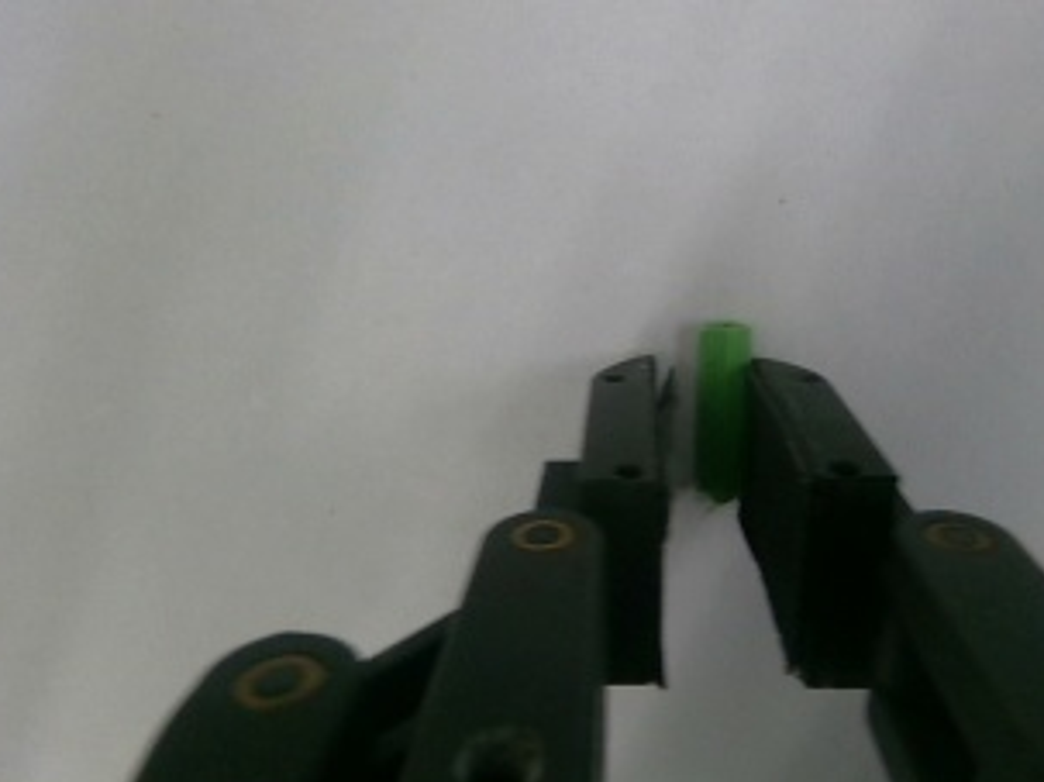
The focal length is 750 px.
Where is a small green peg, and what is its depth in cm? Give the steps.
Pixel: (725, 411)
Edge pixels: (718, 497), (726, 322)
Size in the image = sqrt((726 - 718)**2 + (497 - 322)**2) = 175 px
Physical size ~ 2.4 cm
Depth = focal length * physical size / size in the image = 750 * 2.4 / 175 = 10.3 cm
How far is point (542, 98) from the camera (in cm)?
10.0
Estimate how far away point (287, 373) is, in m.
0.110
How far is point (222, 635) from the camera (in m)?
0.121
